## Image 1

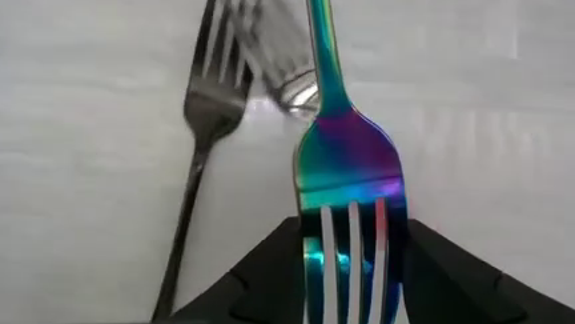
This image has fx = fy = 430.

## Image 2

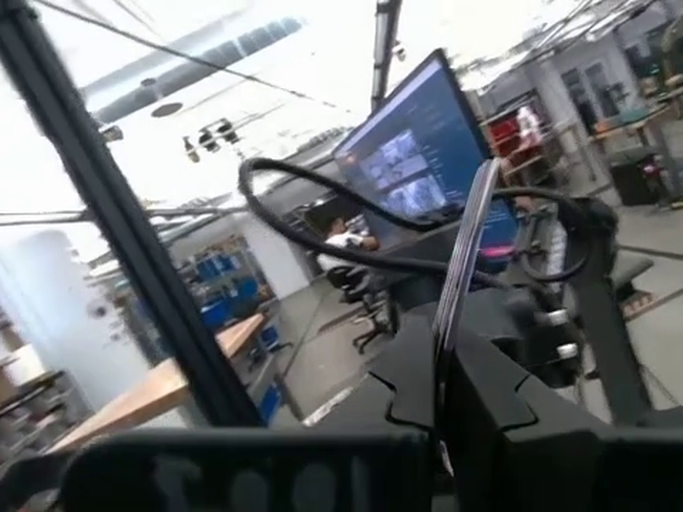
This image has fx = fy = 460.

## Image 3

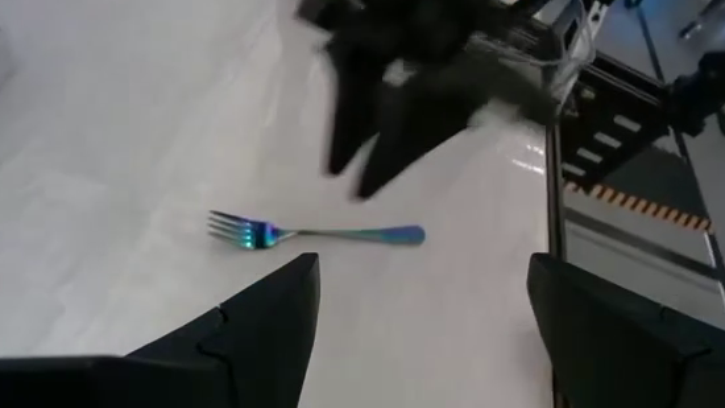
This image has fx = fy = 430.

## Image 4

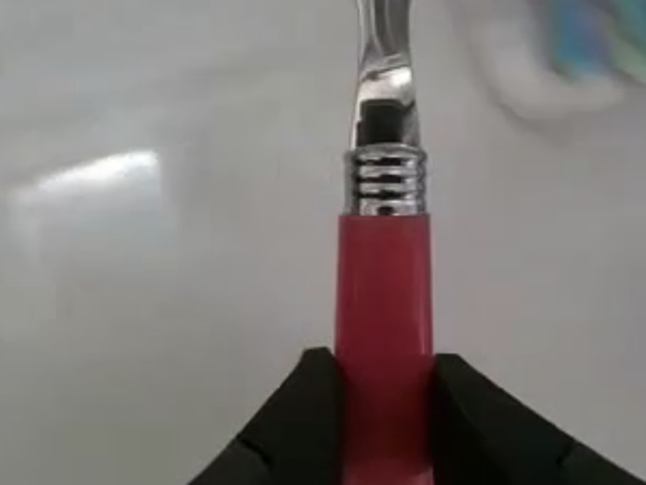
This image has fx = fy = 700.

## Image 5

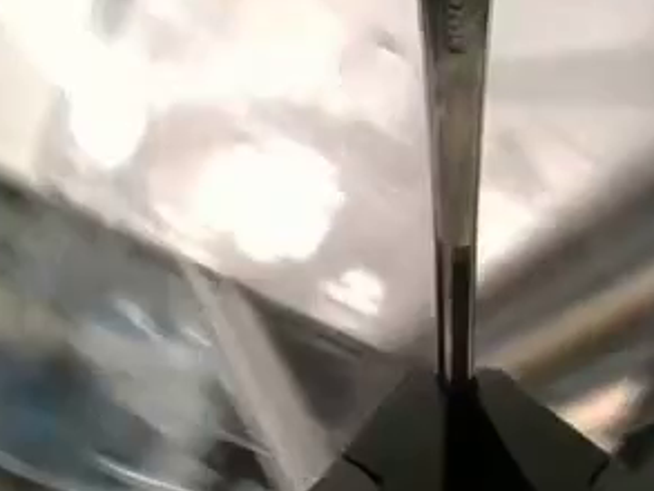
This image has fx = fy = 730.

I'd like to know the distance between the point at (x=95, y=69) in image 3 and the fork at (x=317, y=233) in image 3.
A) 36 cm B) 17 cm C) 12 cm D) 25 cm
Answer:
D)
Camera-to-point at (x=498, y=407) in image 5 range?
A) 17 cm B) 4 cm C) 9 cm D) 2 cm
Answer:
C)
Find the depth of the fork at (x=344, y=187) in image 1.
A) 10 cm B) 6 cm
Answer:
A)
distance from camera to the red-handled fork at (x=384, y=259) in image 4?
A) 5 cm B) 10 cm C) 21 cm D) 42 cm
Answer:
B)
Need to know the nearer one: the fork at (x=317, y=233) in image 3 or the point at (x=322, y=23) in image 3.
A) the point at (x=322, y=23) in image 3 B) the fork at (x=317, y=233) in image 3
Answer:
A)
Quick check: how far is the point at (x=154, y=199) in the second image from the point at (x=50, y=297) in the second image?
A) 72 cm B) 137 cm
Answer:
B)
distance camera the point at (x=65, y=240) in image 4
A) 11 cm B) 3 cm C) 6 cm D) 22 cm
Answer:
D)
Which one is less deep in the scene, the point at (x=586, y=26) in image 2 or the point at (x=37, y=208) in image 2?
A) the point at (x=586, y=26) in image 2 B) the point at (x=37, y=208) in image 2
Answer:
B)
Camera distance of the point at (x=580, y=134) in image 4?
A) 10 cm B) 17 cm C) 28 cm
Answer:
C)
